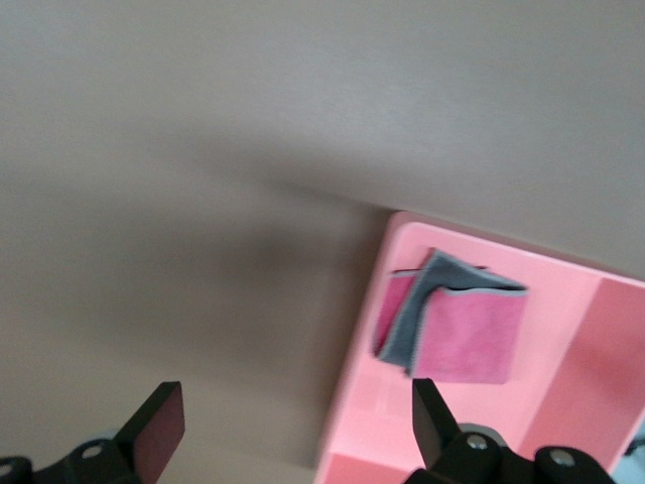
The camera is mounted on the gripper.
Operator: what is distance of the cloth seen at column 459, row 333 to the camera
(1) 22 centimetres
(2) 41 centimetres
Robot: 2
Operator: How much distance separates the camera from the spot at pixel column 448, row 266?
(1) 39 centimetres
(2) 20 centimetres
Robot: 1
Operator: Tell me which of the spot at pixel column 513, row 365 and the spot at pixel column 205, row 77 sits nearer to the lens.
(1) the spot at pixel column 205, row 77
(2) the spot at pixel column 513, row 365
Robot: 1
